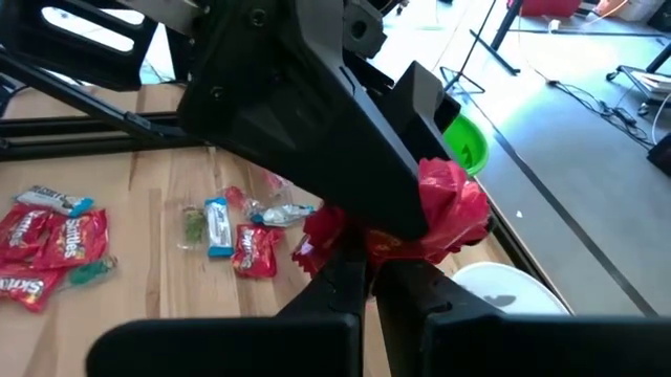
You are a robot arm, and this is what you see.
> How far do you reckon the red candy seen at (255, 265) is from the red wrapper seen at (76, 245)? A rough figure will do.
22 cm
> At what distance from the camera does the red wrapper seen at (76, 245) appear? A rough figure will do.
42 cm
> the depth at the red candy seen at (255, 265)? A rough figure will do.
44 cm
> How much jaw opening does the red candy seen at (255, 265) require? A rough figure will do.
5 cm
